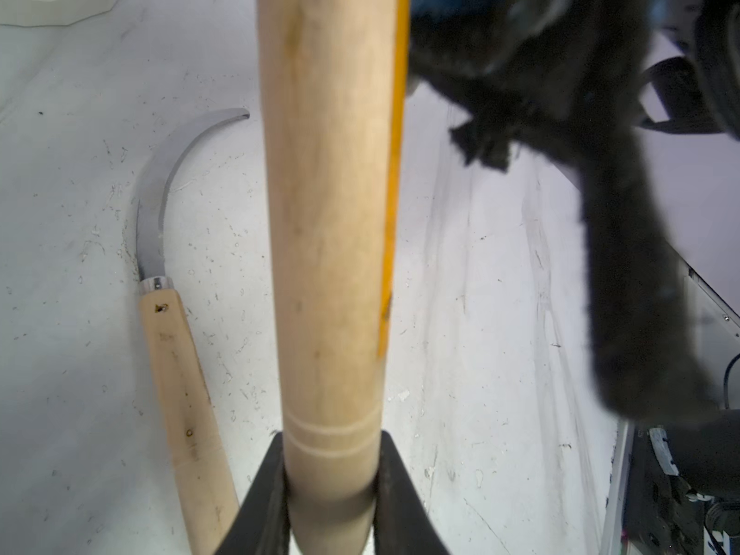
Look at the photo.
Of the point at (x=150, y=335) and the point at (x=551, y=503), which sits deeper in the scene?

the point at (x=551, y=503)

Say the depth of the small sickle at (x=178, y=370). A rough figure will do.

about 15 cm

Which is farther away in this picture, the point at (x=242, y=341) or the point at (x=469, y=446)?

the point at (x=469, y=446)

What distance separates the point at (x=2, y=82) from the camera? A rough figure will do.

about 17 cm

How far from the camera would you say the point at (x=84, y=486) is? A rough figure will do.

about 13 cm

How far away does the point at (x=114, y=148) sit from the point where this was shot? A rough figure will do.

about 19 cm

